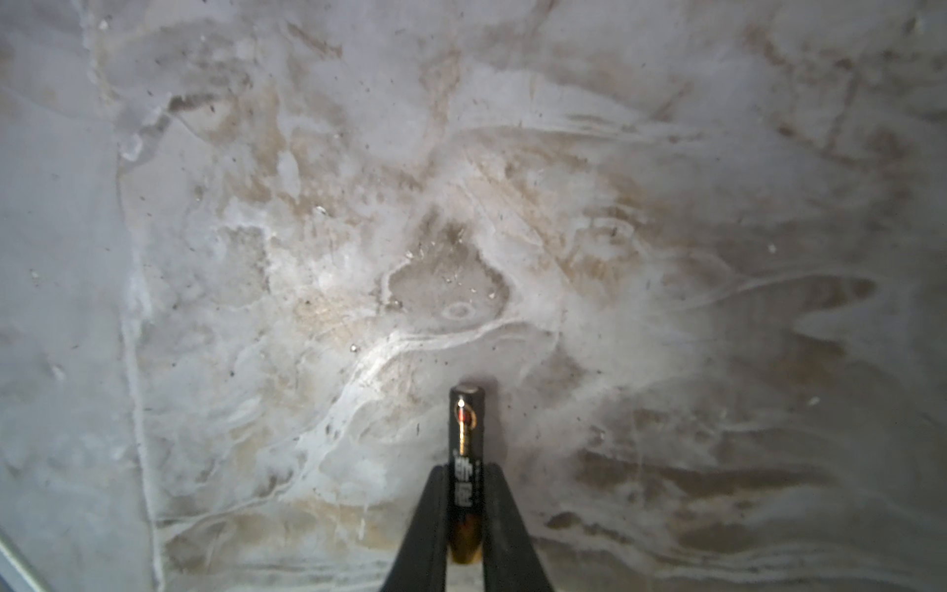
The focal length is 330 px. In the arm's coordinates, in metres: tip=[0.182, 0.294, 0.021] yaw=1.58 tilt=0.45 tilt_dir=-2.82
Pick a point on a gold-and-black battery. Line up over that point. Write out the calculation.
Gold-and-black battery: pixel (465, 516)
Where the gripper would land: (462, 482)
Error right in the image ≈ 0.002 m
Error up in the image ≈ -0.005 m
Image right, in the arm's axes = (cos(yaw), sin(yaw)) = (cos(1.58), sin(1.58)) = (-0.009, 1.000)
Image up, in the arm's axes = (-sin(yaw), cos(yaw)) = (-1.000, -0.009)
Move = error right × image right + error up × image up = 0.002 × (-0.009, 1.000) + (-0.005) × (-1.000, -0.009) = (0.005, 0.002) m
Target = tip + move = (0.182, 0.294) + (0.005, 0.002) = (0.187, 0.296) m
Distance to move = √(0.005² + 0.002²) = 0.005 m
Lined up already (within 0.02 m)? 0.005 < 0.02, so yes
